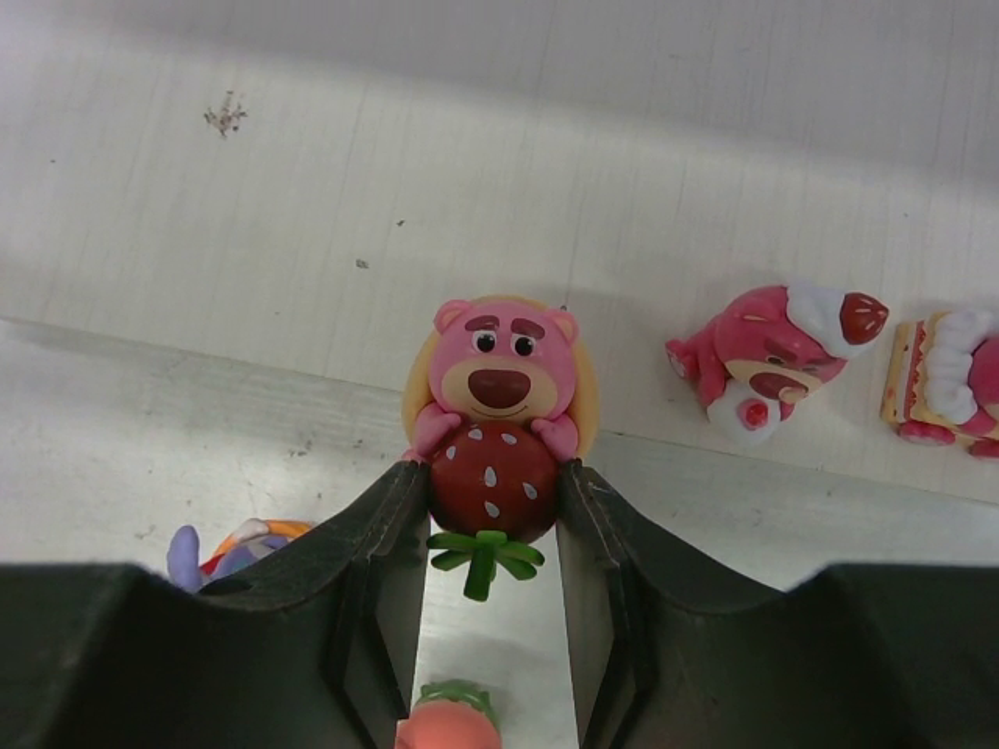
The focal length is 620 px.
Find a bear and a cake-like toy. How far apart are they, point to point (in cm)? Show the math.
Bear: pixel (500, 372), depth ≈ 14.2 cm
Cake-like toy: pixel (945, 375), depth ≈ 18.6 cm
Difference across the image ≈ 13.6 cm
Depth difference = 18.6 − 14.2 = 4.4 cm
Straight-line distance = √(difference across the image² + depth difference²) = √(13.6² + 4.4²) = 14.3 cm
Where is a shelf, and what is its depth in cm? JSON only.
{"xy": [625, 141], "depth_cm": 22.7}
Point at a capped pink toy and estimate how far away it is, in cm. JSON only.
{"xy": [773, 362], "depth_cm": 17.0}
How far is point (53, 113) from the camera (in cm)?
22.8
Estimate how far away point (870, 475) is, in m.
0.211
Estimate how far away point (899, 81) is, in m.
0.229
